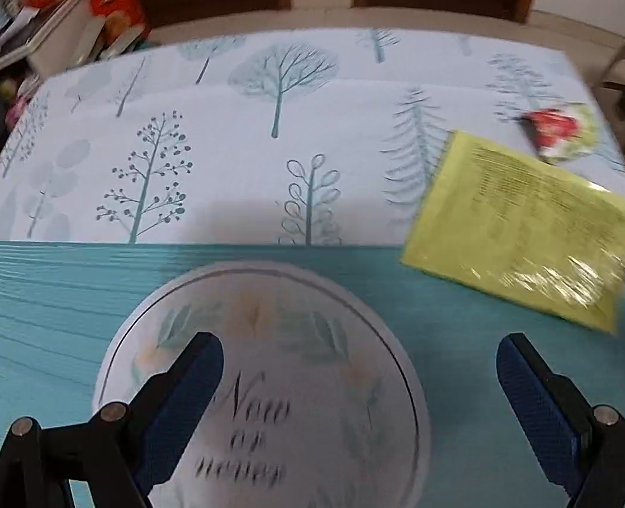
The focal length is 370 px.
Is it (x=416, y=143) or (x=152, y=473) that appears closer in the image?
(x=152, y=473)

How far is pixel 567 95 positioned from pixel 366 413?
1.084 ft

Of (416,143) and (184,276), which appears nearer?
(184,276)

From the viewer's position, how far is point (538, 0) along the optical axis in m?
1.251

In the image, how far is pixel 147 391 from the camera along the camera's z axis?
0.274 ft

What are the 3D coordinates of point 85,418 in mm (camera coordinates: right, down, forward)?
(-152, 108, 189)

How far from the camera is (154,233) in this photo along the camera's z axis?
0.238m

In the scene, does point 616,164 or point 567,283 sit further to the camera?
point 616,164

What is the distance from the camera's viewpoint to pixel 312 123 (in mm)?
264

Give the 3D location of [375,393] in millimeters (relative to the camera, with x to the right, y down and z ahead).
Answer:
(32, 75, 184)

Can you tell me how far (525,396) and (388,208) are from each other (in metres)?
0.161

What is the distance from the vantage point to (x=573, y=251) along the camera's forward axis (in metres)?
0.182

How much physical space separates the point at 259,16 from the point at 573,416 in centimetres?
185.9

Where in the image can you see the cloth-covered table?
(31,312)

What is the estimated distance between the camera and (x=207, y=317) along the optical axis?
0.691 ft

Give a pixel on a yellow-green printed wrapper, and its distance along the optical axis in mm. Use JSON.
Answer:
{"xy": [526, 231], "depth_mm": 196}

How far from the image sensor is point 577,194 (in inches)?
7.84

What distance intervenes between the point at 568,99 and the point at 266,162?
0.285m

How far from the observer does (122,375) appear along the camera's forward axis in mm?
200
